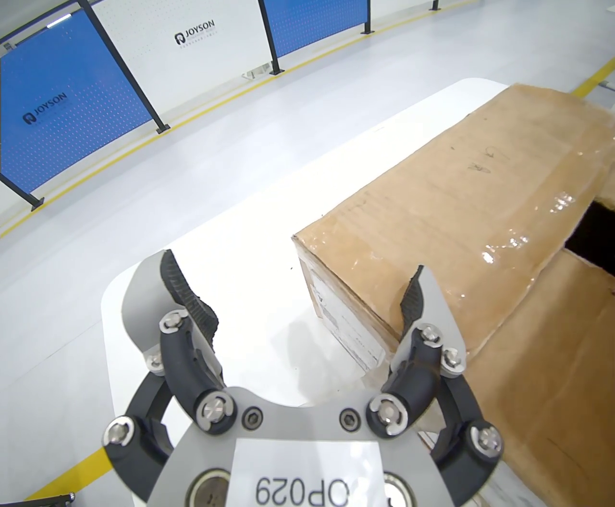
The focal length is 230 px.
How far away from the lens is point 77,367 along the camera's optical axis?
1036mm

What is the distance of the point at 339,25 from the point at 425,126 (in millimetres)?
3164

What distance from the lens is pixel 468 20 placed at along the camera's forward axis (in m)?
2.59

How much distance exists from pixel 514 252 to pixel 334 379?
0.20m

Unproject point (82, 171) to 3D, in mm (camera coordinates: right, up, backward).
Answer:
(-2107, 856, -2129)

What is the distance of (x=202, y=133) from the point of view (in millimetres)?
2052

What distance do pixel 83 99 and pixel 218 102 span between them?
3.843 ft

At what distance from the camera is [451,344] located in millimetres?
80

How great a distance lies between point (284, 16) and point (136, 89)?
5.316 ft

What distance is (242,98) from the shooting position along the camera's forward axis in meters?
2.31

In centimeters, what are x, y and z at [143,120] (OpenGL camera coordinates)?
(-149.3, 134.6, -214.4)

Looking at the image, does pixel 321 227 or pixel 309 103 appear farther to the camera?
pixel 309 103

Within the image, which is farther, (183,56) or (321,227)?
(183,56)

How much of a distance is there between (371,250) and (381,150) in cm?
39.9

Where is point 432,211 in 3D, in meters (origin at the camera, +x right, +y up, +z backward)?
(0.082, 0.029, -0.139)

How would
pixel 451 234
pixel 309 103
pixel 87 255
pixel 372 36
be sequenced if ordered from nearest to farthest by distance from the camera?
pixel 451 234, pixel 87 255, pixel 309 103, pixel 372 36

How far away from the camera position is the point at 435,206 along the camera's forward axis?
0.14m

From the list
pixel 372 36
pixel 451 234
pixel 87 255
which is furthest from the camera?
pixel 372 36

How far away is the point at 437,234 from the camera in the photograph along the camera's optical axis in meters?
0.13

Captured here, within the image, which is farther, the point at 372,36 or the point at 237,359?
the point at 372,36

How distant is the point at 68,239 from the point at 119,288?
6.106 feet

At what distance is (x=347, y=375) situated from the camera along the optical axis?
247 mm

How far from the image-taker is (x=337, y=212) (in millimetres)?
156
